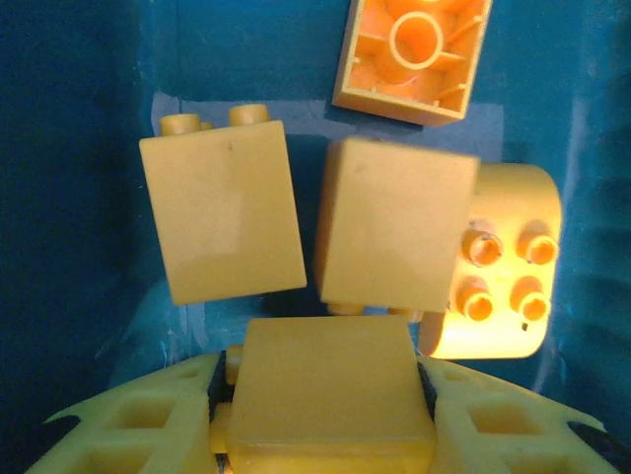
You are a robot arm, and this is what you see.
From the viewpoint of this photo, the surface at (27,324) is 70 mm away.
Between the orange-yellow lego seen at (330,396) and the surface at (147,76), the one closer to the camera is the orange-yellow lego seen at (330,396).
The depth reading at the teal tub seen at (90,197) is 88 mm.
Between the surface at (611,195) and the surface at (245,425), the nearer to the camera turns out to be the surface at (245,425).
